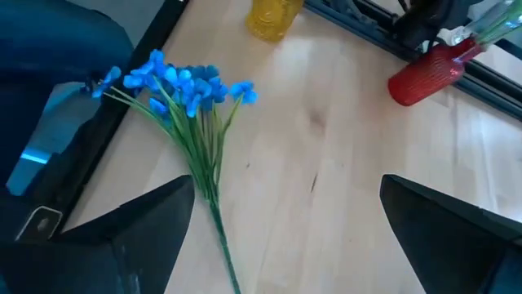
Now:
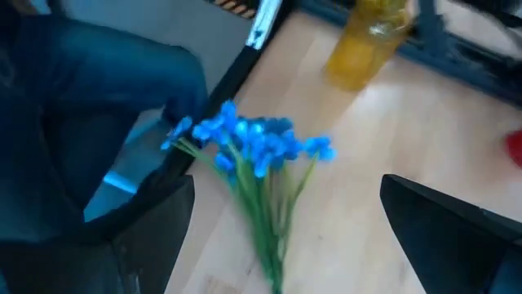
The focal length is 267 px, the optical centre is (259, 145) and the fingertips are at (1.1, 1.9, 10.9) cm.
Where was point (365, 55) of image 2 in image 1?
[279, 7]
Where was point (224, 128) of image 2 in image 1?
[155, 74]
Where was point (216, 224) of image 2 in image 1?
[156, 162]
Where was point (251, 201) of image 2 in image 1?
[186, 138]
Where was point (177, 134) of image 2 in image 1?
[108, 82]
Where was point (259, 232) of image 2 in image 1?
[196, 164]
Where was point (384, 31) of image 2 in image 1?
out of view
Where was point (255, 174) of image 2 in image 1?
[188, 114]
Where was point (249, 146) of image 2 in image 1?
[180, 91]
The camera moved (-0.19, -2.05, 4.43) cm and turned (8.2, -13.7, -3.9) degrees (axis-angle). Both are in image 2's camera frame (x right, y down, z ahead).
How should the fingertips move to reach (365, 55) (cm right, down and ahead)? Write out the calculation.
Match in image 1: (279, 7)
Lens distortion: small, but there's too little parallax to triangulate reliably
Estimated depth ≈ 30.3 cm
Right of the camera = (x − centre x) × depth / focal length = (365 − 259) × 30.3 / 267 = 12.0 cm
Down from the camera = (y − centre y) × depth / focal length = (55 − 145) × 30.3 / 267 = -10.2 cm
From the fingertips = (right, down, depth) − fingertips = (12.0, -10.2, 30.3) − (1.1, 1.9, 10.9) = (10.9, -12.1, 19.4) cm
Between the fingers? no
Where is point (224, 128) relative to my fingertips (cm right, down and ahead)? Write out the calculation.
Match in image 1: (155, 74)
Lens distortion: small, but there's too little parallax to triangulate reliably
Estimated depth ≈ 23.0 cm
Right of the camera = (x − centre x) × depth / focal length = (224 − 259) × 23.0 / 267 = -3.0 cm
Down from the camera = (y − centre y) × depth / focal length = (128 − 145) × 23.0 / 267 = -1.5 cm
From the fingertips = (right, down, depth) − fingertips = (-3.0, -1.5, 23.0) − (1.1, 1.9, 10.9) = (-4.1, -3.4, 12.1) cm
Between the fingers? no
